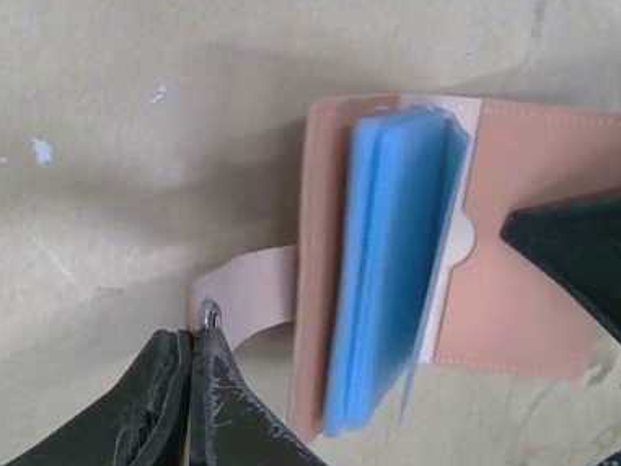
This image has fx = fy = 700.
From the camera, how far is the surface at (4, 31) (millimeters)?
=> The surface at (4, 31) sits about 172 millimeters away.
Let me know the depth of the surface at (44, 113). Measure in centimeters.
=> Estimated at 18.3 centimeters.
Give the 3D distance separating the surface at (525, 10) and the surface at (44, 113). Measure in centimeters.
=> My estimate is 17.7 centimeters.
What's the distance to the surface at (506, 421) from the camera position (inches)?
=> The camera is 13.0 inches from the surface at (506, 421).
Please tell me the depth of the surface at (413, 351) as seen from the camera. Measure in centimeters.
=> Approximately 23.2 centimeters.
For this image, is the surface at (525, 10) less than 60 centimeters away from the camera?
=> Yep.
